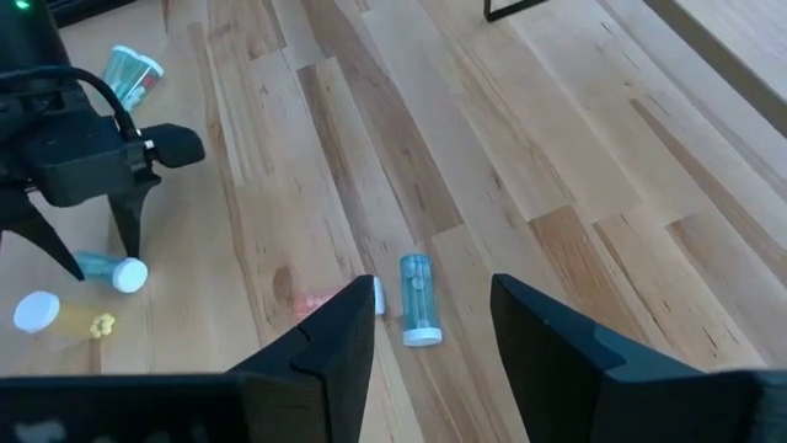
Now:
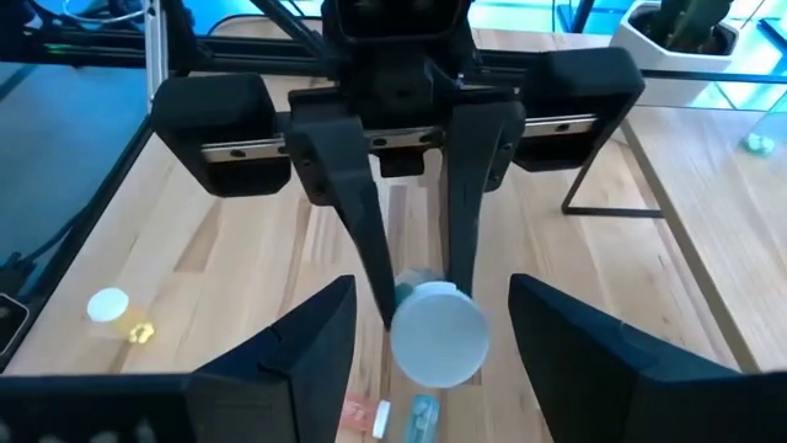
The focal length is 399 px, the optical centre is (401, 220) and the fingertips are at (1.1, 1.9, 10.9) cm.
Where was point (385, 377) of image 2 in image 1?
[365, 256]
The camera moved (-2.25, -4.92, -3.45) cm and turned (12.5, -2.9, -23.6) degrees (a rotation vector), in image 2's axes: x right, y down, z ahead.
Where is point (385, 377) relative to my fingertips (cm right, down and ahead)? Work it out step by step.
Match in image 1: (365, 256)
Lens distortion: small
With the camera's turn undone = (365, 256) rotated by (-12.5, 2.9, 23.6) degrees = (354, 330)
Shift in y = 330 - 377 = -47 px
Pixels from centre = 330 - 220 = 110 px
Depth = (focal length × move down - pixels from centre × move ahead) / shift = (399 × (-4.92) - 110 × (-3.45)) / (-47) = (-1963.08 - (-379.5)) / (-47) = -1583.58 / (-47) = 33.7 cm
Right of the camera = (x - centre x) × depth / focal length = (385 - 401) × 33.7 / 399 = -1.4 cm
Down from the camera = (y - centre y) × depth / focal length = (377 - 220) × 33.7 / 399 = 13.3 cm
Offset = (right, down, depth) - fingertips = (-1.4, 13.3, 33.7) - (1.1, 1.9, 10.9) = (-2.5, 11.4, 22.8) cm
Between the fingers? no
